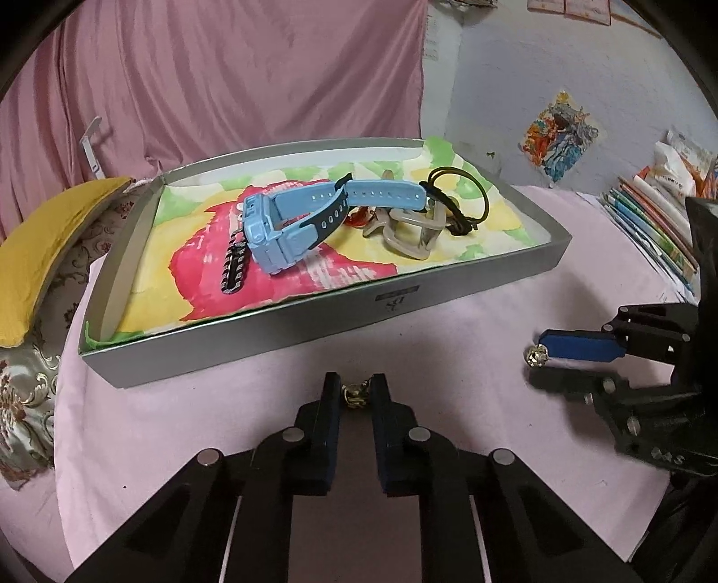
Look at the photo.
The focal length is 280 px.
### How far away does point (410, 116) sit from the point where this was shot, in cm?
The camera is 108 cm from point (410, 116).

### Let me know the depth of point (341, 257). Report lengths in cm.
Roughly 18 cm from the viewpoint.

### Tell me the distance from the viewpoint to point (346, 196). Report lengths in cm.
Maybe 16 cm.

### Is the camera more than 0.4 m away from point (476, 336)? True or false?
False.

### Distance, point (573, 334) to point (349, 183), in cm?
Roughly 16 cm in a straight line.

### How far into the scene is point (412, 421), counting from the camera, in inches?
Close to 3 in.

